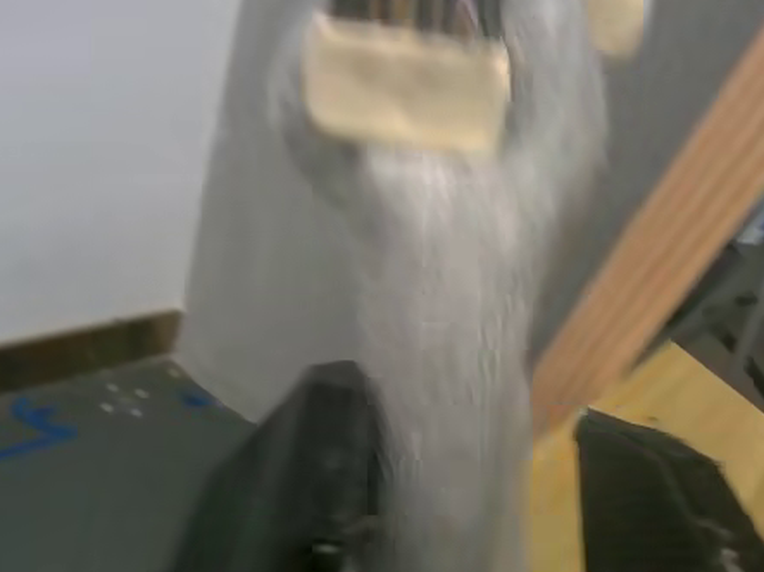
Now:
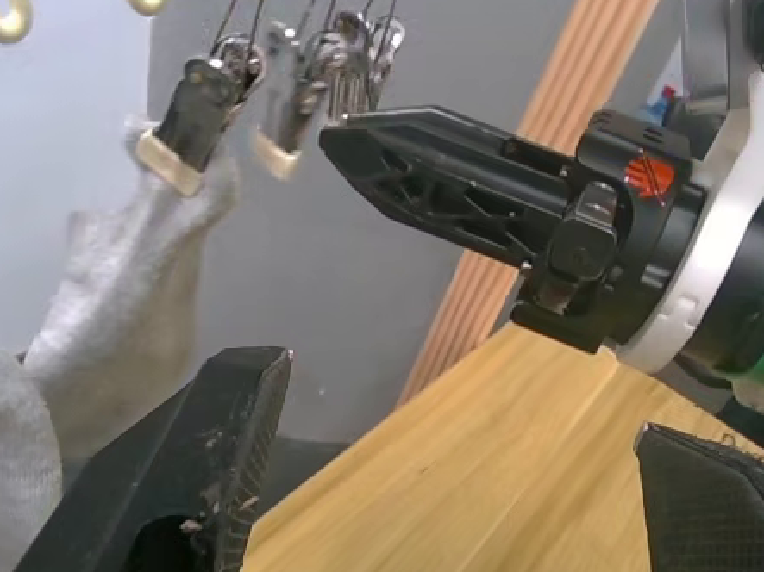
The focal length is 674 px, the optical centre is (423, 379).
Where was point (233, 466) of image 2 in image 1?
on the gripper
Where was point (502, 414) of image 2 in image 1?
hidden
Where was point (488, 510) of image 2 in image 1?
out of view
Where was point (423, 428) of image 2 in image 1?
hidden
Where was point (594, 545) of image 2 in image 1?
out of view
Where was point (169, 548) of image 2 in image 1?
on the gripper
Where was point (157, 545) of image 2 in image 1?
on the gripper
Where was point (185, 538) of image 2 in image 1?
on the gripper
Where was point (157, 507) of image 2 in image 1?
on the gripper
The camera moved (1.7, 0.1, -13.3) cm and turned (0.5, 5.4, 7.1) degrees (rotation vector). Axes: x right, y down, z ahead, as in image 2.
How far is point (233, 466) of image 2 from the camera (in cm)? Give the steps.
Match in image 1: it moves with the camera, so can't triangulate
Estimated depth ≈ 6.7 cm
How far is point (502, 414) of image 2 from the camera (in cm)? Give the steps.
Match in image 1: hidden, so can't triangulate
Estimated depth ≈ 50.8 cm
